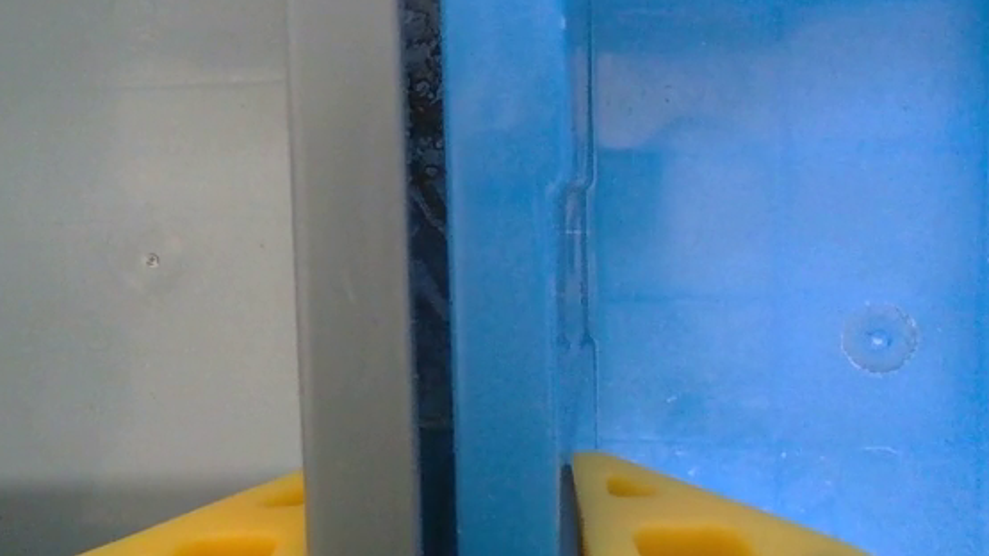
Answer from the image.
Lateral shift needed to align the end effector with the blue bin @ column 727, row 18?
From here, 6.2 centimeters to the right.
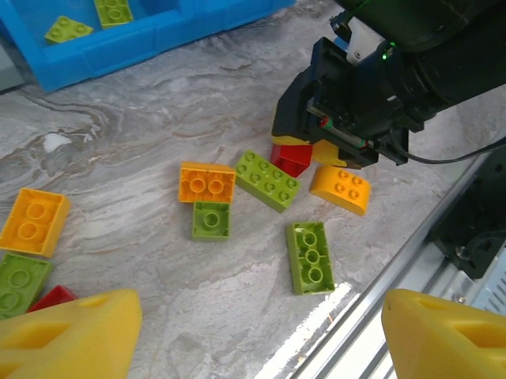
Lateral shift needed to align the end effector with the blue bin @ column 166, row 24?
From here, 8.9 centimeters to the left.
